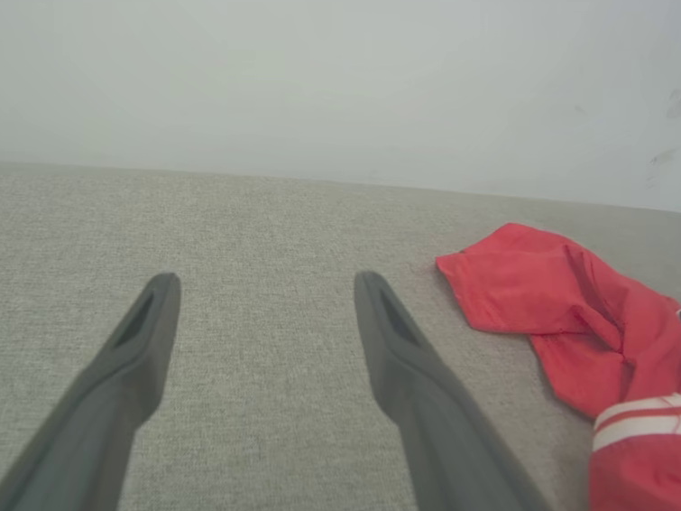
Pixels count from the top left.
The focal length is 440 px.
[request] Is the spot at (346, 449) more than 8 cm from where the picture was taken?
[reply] yep
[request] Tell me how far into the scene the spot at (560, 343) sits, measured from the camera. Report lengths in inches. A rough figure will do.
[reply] 10 in, roughly.
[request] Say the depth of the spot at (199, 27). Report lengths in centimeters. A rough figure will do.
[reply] 46 cm.
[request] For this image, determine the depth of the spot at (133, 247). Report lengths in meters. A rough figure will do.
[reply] Depth: 0.26 m.
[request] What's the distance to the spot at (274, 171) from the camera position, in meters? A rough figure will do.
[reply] The spot at (274, 171) sits about 0.58 m away.
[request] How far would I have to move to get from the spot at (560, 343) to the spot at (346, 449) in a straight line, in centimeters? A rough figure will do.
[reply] It's about 14 cm.
